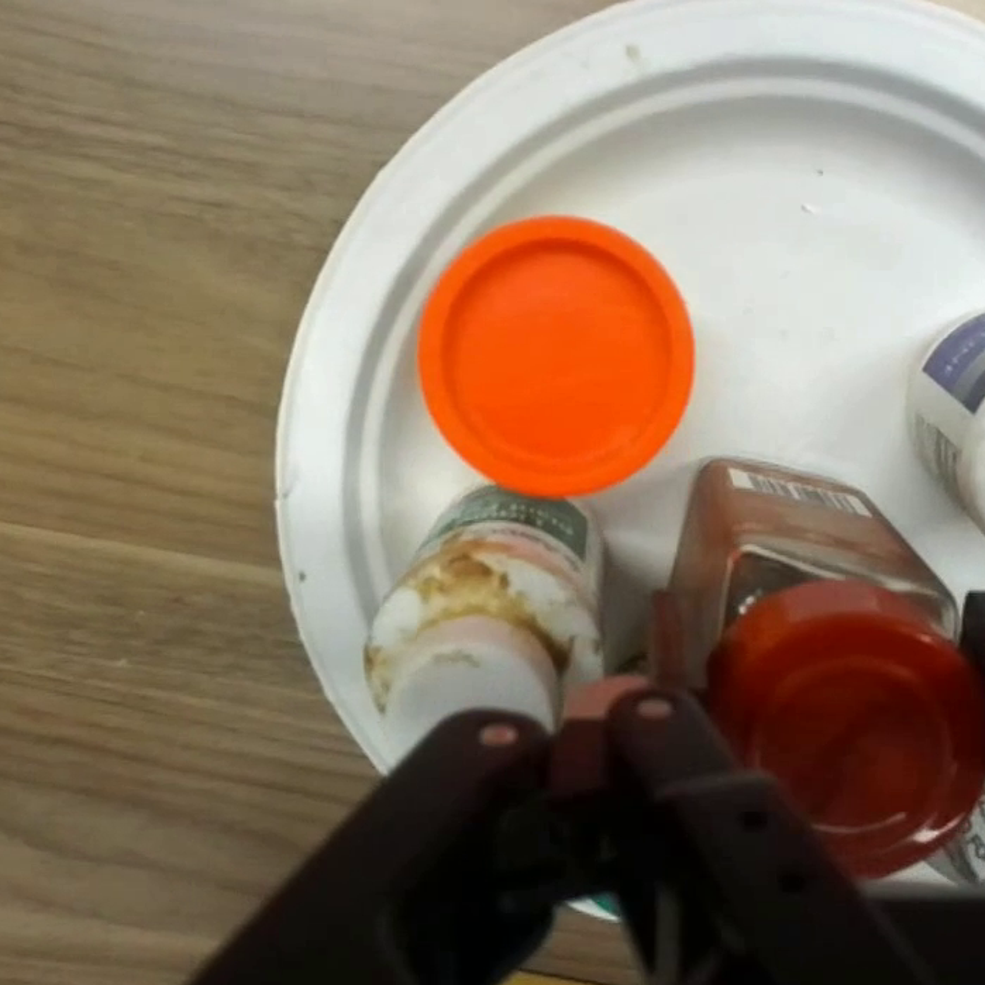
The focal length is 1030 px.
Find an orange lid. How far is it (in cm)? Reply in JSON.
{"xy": [558, 358], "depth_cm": 18.9}
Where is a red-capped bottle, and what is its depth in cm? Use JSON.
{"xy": [784, 523], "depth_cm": 19.1}
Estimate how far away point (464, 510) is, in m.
0.215
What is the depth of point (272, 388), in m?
0.242
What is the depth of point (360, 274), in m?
0.220
